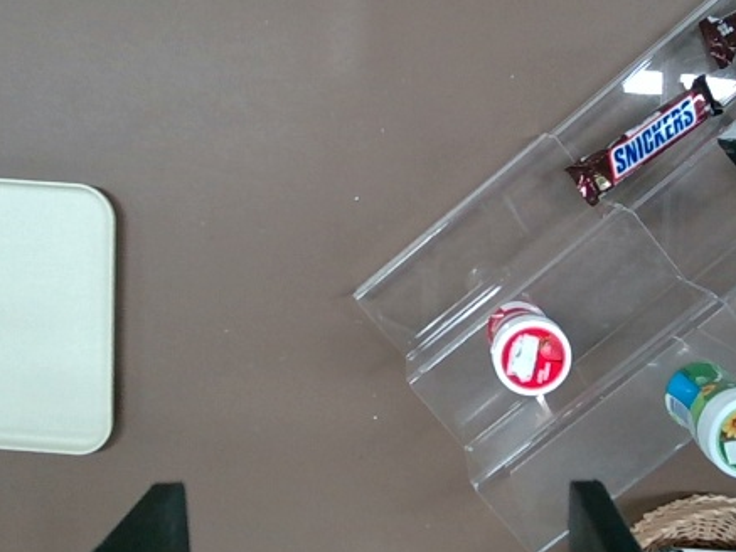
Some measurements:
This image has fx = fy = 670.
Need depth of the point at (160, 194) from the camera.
627 millimetres.
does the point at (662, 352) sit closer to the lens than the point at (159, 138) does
Yes.
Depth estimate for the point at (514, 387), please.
409 millimetres.
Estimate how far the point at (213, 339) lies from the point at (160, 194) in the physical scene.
142 millimetres.
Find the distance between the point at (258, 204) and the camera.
617 millimetres.
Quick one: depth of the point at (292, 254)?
621 millimetres.
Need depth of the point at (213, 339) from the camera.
643 millimetres.
